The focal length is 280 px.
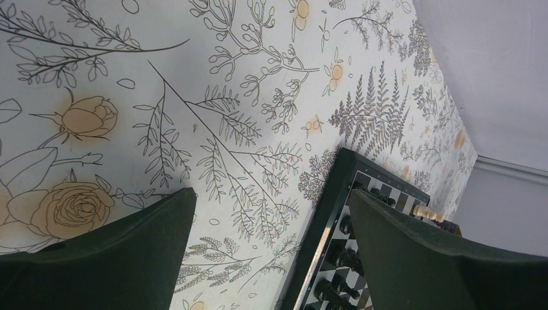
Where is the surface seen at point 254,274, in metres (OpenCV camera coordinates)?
(-0.015, 0.091, 0.209)

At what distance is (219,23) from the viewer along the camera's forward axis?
13.8 centimetres

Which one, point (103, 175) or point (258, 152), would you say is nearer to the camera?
point (103, 175)

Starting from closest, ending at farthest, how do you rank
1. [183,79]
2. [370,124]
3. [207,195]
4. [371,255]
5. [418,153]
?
[371,255]
[183,79]
[207,195]
[370,124]
[418,153]

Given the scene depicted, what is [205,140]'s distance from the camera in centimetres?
15.0

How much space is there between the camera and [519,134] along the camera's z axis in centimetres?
48.4

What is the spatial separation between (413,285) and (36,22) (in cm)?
14.6

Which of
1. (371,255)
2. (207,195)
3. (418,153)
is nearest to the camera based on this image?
(371,255)

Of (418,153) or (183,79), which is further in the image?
(418,153)

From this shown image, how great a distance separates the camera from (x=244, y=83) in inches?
6.21

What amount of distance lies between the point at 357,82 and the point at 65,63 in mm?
202

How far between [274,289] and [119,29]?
0.21 meters

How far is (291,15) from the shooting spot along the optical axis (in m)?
0.17

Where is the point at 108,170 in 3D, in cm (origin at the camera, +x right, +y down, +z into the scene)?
(-7.2, 0.7, 12.1)

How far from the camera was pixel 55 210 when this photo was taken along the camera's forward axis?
0.364 ft

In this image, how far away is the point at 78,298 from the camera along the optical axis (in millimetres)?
62

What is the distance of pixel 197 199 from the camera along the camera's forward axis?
157mm

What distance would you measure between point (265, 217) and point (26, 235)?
0.429ft

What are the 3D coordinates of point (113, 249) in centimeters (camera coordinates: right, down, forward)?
(-4.3, 2.5, 7.4)

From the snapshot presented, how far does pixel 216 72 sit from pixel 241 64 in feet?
0.05

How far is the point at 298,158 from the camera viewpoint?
20.8cm

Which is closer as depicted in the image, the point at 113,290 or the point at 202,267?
the point at 113,290

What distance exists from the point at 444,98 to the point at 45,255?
18.43 inches
